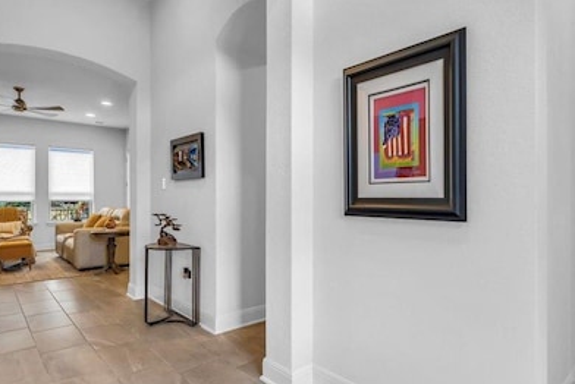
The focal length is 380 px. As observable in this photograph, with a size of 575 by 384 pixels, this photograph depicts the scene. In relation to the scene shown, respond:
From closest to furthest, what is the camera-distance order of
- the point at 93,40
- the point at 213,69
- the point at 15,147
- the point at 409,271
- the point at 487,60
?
1. the point at 487,60
2. the point at 409,271
3. the point at 213,69
4. the point at 93,40
5. the point at 15,147

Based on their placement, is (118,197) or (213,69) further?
(118,197)

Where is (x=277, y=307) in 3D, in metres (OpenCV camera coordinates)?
(-0.04, 0.70, 2.27)

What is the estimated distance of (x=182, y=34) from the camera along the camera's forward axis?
3.91 meters

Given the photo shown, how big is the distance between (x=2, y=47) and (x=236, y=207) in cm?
265

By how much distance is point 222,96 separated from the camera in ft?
10.9

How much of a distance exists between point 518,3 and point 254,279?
289 cm

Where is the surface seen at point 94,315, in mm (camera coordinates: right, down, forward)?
(-1799, 1199, 3871)

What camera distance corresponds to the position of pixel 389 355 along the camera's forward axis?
5.72 feet

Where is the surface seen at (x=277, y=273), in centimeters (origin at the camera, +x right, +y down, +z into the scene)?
(-4, 49, 227)

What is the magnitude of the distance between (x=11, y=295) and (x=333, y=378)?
452 centimetres

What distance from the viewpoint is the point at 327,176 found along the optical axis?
214 cm

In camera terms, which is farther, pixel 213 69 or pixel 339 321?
pixel 213 69

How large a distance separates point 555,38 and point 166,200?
11.9ft

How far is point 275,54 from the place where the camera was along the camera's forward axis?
234 cm

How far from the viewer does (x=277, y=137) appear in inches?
90.2

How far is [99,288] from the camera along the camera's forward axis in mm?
5135

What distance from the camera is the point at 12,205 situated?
367 inches

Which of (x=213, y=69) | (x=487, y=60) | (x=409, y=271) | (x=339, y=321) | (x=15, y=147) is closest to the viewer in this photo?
(x=487, y=60)

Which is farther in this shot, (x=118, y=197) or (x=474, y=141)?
(x=118, y=197)

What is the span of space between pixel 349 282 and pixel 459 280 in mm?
655

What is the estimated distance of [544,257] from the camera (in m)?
1.25

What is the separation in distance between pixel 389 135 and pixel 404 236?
0.49 m
